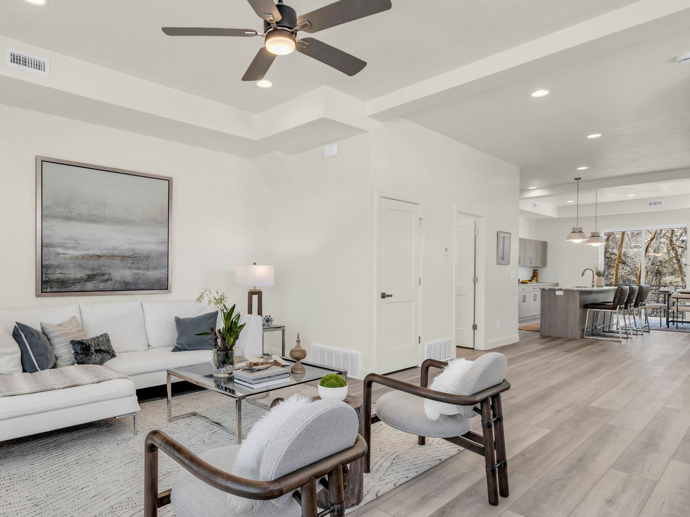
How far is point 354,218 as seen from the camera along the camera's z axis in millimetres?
4904

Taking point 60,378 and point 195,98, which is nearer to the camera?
point 60,378

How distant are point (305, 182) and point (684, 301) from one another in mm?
9450

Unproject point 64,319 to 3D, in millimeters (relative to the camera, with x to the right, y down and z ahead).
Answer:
(-2549, 558, 3763)

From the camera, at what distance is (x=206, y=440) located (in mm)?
2959

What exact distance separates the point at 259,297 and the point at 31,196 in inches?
100

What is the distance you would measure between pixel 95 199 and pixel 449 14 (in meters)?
3.56

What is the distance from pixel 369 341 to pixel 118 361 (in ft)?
8.16

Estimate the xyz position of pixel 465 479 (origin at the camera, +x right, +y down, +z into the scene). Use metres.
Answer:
(0.68, 1.28, 2.57)

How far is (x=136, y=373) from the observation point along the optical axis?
11.9ft

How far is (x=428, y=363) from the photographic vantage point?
2954 millimetres

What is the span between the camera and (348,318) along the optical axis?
4.93 meters

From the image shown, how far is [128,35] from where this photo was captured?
328cm

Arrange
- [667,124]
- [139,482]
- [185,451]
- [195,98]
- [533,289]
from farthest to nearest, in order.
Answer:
1. [533,289]
2. [667,124]
3. [195,98]
4. [139,482]
5. [185,451]

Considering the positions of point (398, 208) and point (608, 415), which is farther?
point (398, 208)

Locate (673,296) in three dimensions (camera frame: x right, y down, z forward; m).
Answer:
(6.86, 0.82, 9.92)

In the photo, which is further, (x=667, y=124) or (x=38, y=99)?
(x=667, y=124)

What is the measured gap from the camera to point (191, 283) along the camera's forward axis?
5.05 m

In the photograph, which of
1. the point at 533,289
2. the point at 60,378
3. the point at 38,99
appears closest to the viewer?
the point at 60,378

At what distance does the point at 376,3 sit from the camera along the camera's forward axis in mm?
2257

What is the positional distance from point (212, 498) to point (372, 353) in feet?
11.1

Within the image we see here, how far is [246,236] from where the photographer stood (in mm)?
5649

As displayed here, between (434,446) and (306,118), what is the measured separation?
3187mm
